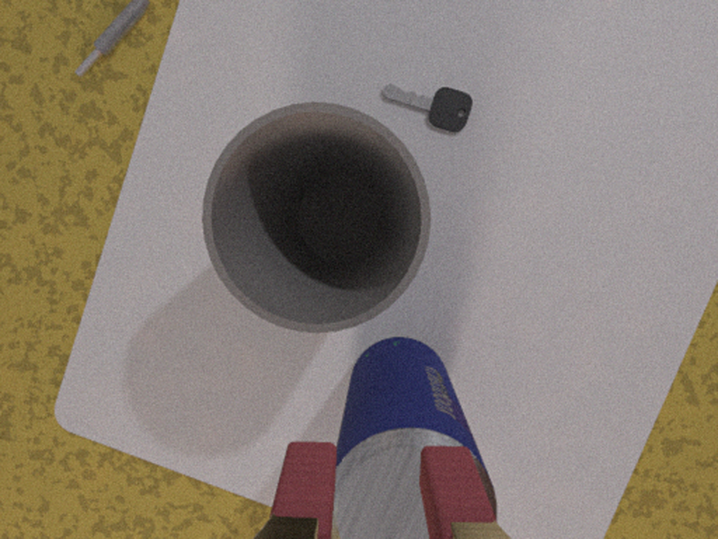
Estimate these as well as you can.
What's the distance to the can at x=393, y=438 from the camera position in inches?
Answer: about 6.4 in
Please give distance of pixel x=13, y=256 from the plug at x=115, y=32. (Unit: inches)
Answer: about 5.3 in
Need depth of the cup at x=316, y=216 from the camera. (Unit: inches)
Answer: about 11.2 in
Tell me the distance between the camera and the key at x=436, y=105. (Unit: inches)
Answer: about 10.9 in
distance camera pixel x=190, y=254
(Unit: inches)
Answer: about 11.6 in
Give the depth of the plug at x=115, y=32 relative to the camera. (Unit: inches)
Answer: about 11.0 in
